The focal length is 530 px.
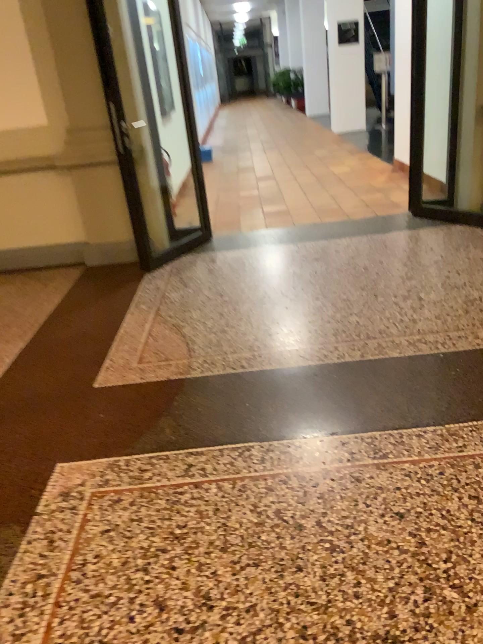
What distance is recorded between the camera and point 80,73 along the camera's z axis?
3924mm

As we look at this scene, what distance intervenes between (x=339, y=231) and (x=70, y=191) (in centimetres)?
221

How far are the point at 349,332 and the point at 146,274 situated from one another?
177 cm

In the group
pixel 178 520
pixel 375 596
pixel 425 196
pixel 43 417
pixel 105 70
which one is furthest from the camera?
pixel 425 196

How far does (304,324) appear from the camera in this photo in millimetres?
2914

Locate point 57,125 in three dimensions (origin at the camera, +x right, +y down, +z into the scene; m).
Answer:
(-1.41, -1.46, 4.11)

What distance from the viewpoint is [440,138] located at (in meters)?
4.59

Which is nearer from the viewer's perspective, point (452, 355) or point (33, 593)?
point (33, 593)

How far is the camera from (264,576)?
150 centimetres

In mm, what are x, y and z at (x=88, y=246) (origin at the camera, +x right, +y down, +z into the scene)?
(-1263, -567, 4422)

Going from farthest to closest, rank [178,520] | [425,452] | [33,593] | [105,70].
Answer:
[105,70] > [425,452] > [178,520] > [33,593]

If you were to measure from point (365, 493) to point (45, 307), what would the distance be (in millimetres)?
2612

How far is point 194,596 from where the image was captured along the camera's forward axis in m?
1.47

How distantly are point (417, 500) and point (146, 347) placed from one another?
5.41ft

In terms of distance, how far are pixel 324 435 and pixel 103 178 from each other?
3.00 m

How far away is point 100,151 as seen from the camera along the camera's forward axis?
163 inches

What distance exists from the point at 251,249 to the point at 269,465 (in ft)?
8.25

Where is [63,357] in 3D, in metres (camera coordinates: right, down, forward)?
(-0.96, 0.23, 2.88)

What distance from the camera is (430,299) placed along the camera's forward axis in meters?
3.03

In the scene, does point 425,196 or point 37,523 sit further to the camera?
point 425,196

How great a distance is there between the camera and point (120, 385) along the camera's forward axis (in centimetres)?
254

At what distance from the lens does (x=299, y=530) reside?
5.34 feet

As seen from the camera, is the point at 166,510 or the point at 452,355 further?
the point at 452,355
